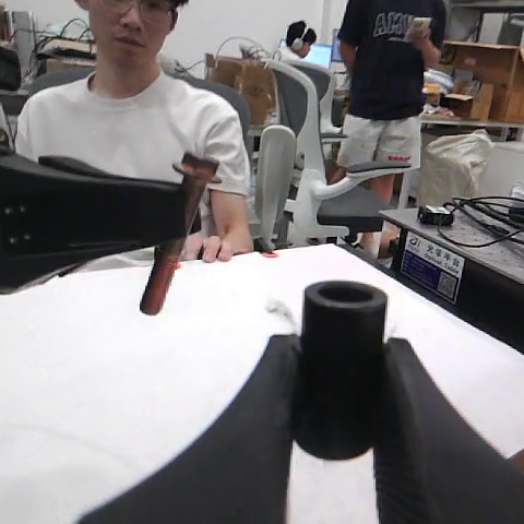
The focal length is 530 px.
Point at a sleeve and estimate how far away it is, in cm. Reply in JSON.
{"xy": [226, 147], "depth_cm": 92.0}
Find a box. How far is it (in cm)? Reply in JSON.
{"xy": [514, 70], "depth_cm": 346.7}
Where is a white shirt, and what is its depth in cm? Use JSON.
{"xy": [133, 137], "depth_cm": 87.1}
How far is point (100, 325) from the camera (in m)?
0.531
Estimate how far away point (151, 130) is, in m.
0.878
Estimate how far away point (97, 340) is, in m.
0.504
